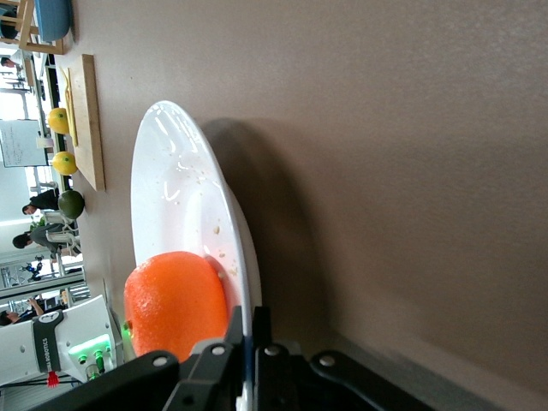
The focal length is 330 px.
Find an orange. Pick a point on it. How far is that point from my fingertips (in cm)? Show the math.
Where the fingertips would meet: at (254, 327), depth: about 16.4 cm
Orange: at (174, 295), depth: about 18.0 cm
Forward = object depth - fingertip depth = 18.0 - 16.4 = 1.6 cm
Right of the fingertips: about -4.5 cm
Down from the fingertips: about -1.1 cm
Total distance = sqrt(forward^2 + right^2 + down^2) = sqrt(1.6^2 + (-4.5)^2 + (-1.1)^2) = 4.9 cm
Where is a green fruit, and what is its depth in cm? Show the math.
Location: (71, 200)
Edges: (62, 212), (80, 194)
Span in the image = sqrt((80 - 62)^2 + (212 - 194)^2) = 25 px
True span: about 7.0 cm
Distance from the camera = focal length * true span / span in the image = 330 * 7.0 / 25 = 92.4 cm
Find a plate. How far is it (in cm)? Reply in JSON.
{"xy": [185, 209], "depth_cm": 25.1}
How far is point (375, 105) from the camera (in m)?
0.12
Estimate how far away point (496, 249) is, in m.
0.09
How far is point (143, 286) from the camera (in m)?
0.18
